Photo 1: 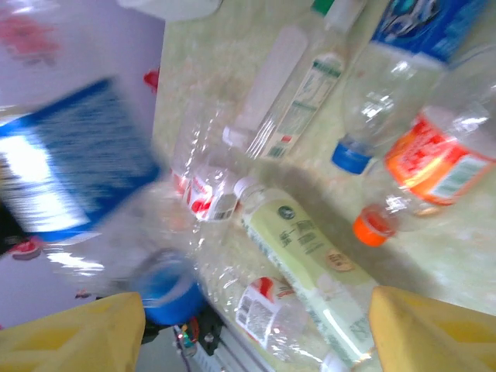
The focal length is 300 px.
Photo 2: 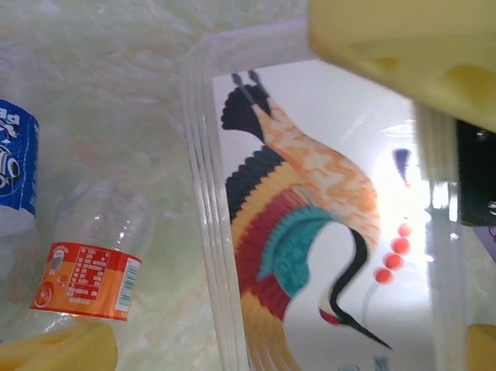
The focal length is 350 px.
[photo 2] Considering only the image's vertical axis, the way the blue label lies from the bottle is up.
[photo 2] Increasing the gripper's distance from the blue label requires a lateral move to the right.
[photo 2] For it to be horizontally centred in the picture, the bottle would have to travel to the right.
